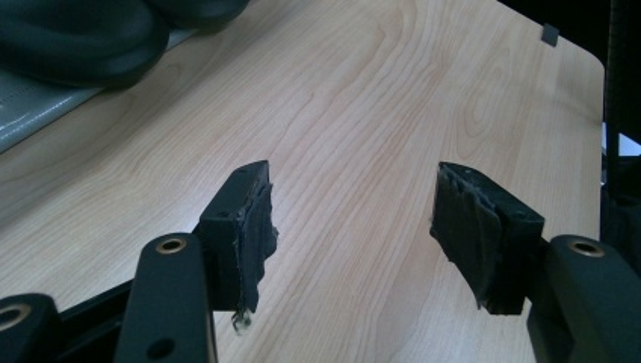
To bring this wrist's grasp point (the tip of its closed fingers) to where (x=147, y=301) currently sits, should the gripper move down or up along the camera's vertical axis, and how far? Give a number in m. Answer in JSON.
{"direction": "down", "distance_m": 0.018}

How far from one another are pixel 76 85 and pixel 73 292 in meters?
0.12

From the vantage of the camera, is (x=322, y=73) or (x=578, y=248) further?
(x=322, y=73)

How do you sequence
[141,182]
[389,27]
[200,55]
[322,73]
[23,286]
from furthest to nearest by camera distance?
[389,27], [322,73], [200,55], [141,182], [23,286]

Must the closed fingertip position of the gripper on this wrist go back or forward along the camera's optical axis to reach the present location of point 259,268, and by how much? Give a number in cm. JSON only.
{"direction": "back", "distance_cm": 2.4}

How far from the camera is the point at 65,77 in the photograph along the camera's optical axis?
0.19 metres

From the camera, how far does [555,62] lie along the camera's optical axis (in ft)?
1.29

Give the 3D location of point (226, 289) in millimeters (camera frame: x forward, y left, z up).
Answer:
(74, 21, -24)

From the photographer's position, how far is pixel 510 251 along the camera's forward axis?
0.237 feet

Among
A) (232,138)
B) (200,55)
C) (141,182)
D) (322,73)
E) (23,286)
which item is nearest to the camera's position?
(23,286)

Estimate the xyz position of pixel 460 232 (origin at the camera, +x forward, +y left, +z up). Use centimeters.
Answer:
(9.0, -3.8, -1.4)

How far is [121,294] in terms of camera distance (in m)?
0.07

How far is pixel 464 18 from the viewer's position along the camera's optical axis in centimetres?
39.2

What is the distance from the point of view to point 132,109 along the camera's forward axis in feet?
0.71

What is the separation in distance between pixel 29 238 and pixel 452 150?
28.4cm

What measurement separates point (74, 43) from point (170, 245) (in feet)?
0.62

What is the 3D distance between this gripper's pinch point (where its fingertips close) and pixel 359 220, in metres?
0.11

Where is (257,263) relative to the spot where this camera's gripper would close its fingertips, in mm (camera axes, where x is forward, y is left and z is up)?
(-26, 26, -20)

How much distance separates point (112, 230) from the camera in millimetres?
176

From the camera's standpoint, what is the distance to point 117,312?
0.210ft

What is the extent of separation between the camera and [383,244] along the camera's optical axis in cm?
21.1

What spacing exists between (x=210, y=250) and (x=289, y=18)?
0.29 meters

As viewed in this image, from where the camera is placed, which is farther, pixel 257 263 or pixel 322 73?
pixel 322 73

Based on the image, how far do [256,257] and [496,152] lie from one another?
26.5cm

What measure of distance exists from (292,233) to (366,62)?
0.605 ft

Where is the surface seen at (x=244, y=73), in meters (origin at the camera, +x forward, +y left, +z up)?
(0.259, 0.060, 0.086)

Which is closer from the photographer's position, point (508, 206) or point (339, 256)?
point (508, 206)
